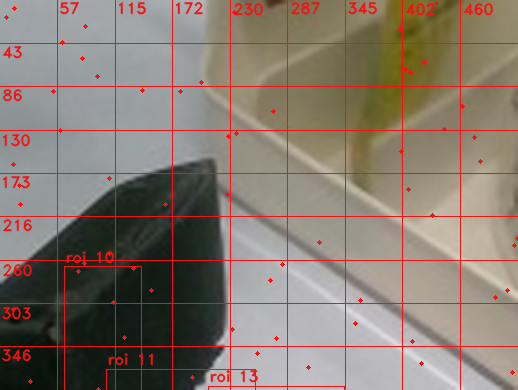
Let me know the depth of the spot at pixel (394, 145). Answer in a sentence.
The camera is separated from the spot at pixel (394, 145) by 28.1 centimetres.
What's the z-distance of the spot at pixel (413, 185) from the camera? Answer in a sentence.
The spot at pixel (413, 185) appears at a camera distance of 30.9 centimetres.
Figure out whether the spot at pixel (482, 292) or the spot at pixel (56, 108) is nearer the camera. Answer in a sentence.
Of the spot at pixel (56, 108) and the spot at pixel (482, 292), the shallower in depth is the spot at pixel (482, 292).
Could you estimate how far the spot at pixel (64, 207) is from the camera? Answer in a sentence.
Measured from the camera, the spot at pixel (64, 207) is 32.6 centimetres away.
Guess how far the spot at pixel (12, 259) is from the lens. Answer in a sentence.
The range from the camera to the spot at pixel (12, 259) is 30.6 centimetres.
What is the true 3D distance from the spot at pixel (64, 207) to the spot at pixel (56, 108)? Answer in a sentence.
The estimated distance from the spot at pixel (56, 108) to the spot at pixel (64, 207) is 6.4 centimetres.
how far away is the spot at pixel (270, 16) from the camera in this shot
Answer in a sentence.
From the viewpoint of this photo, the spot at pixel (270, 16) is 32.9 centimetres away.
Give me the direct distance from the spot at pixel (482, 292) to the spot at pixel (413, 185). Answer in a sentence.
A straight line from the spot at pixel (482, 292) to the spot at pixel (413, 185) would be 7.0 centimetres long.
